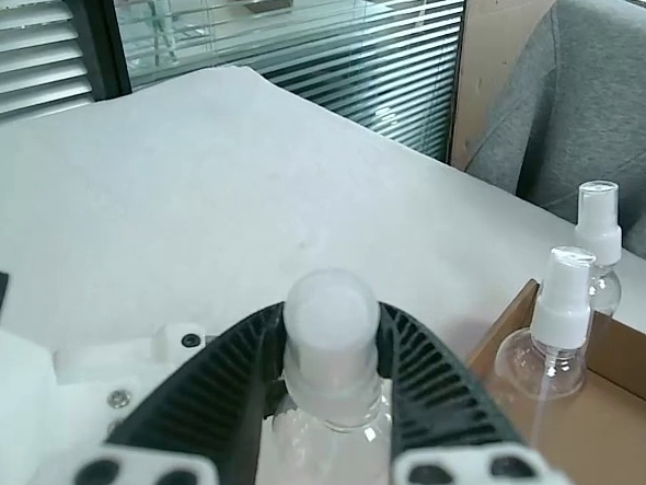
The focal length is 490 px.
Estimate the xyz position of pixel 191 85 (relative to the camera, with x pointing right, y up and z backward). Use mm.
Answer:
(-194, 231, -733)

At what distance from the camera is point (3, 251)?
0.46 m

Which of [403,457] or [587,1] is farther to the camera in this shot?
[587,1]

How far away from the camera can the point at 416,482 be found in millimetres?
73

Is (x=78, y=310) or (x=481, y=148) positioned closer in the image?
(x=78, y=310)

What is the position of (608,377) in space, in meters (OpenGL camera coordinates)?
(0.217, -0.102, -0.372)

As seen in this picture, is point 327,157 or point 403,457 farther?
point 327,157

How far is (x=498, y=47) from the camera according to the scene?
127.1cm

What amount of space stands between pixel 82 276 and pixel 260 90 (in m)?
0.41

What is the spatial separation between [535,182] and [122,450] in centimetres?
62.2

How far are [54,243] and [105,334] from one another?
0.425 ft

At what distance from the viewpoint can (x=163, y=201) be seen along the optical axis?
0.53m

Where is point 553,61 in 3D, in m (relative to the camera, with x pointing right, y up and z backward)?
(0.242, 0.190, -0.511)

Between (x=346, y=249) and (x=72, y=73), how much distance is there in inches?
20.44

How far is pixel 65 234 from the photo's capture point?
47.9cm

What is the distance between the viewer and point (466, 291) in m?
0.45

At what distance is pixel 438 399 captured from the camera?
0.305ft

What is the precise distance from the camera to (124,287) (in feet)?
1.42

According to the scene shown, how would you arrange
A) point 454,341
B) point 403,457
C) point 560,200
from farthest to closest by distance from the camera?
point 560,200 → point 454,341 → point 403,457

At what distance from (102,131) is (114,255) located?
240mm

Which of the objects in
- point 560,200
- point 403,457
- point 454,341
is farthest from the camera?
point 560,200

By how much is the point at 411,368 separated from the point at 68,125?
65.9cm

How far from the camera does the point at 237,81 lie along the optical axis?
0.76m
